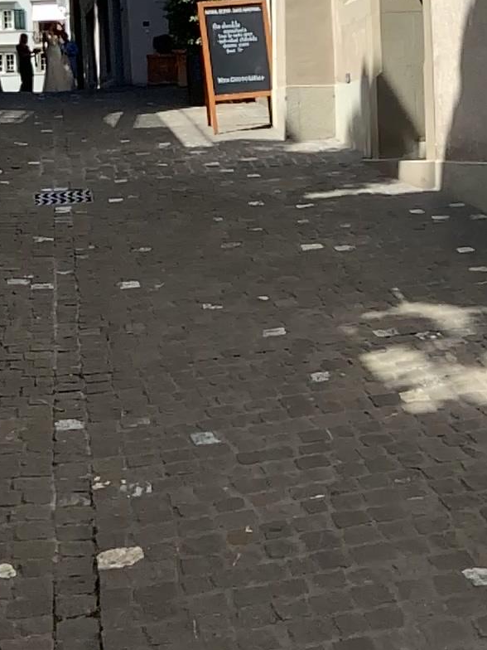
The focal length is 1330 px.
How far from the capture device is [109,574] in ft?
11.0

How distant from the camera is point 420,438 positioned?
4.10m

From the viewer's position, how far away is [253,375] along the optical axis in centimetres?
480

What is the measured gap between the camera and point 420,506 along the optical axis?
3.63 m

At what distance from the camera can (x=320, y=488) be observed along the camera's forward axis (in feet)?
12.5

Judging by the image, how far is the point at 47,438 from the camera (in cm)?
427

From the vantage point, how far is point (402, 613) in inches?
121
